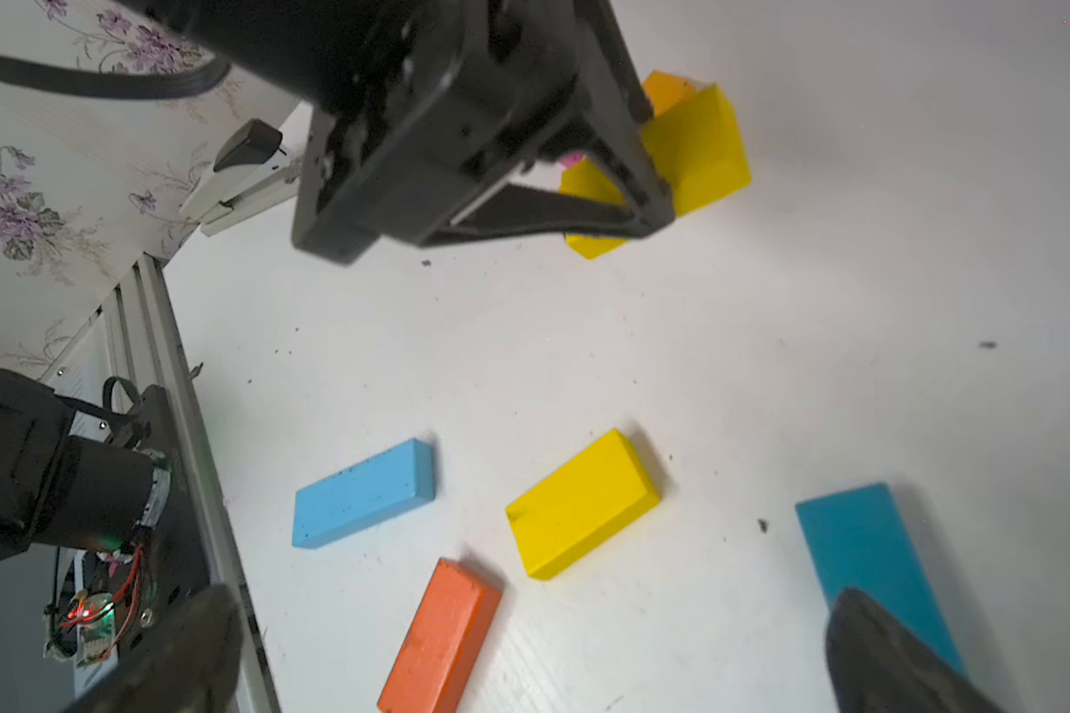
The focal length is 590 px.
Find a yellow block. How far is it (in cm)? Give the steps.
Position in the image: (599, 494)
Edges: (519, 549), (640, 462)
Span in the image = sqrt((640 - 519)^2 + (549 - 462)^2) = 149 px
Physical span ≈ 6.1 cm
Depth = focal length * physical span / span in the image = 590 * 6.1 / 149 = 24.2 cm
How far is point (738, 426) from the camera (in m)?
0.233
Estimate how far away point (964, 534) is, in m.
0.183
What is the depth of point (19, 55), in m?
0.518
